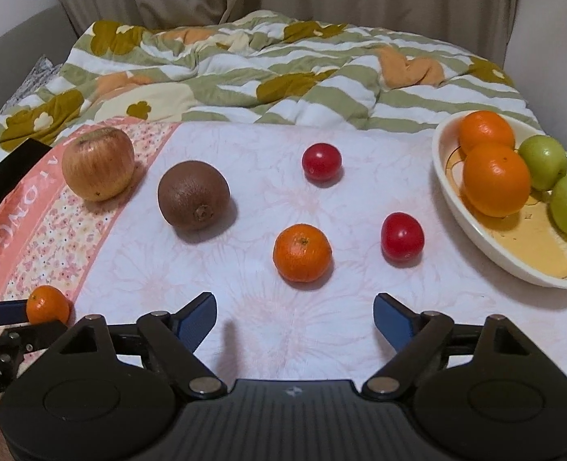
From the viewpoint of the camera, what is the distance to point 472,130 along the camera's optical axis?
8.57 inches

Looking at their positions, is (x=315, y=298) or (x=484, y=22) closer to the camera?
(x=315, y=298)

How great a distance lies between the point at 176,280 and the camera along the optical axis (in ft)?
0.654

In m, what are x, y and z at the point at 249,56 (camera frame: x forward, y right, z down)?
(0.836, -0.111, -0.545)

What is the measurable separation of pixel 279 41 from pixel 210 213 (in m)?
0.934

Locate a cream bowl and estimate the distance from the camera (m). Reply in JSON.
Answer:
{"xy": [504, 255], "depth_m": 0.151}

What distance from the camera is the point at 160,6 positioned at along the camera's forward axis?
99.3 centimetres

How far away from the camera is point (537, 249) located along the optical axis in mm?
181

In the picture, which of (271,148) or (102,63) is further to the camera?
(102,63)

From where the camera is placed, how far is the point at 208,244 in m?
0.216

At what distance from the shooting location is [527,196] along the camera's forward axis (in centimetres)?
17.0

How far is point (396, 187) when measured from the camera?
0.770ft

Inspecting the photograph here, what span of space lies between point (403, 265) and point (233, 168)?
0.162 meters

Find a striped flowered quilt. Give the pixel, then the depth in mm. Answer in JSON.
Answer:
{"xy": [272, 69], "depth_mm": 756}

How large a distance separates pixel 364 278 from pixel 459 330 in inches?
4.27

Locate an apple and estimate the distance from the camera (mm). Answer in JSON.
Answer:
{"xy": [98, 169], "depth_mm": 213}

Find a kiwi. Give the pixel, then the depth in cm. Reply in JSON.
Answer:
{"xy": [193, 194], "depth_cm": 19.8}

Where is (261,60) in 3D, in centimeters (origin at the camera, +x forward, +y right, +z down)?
(79.2, -6.8, -49.9)

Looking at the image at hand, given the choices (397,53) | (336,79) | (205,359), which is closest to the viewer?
(205,359)

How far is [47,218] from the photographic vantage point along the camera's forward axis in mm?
247

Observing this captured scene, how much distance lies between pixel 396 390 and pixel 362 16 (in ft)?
4.668
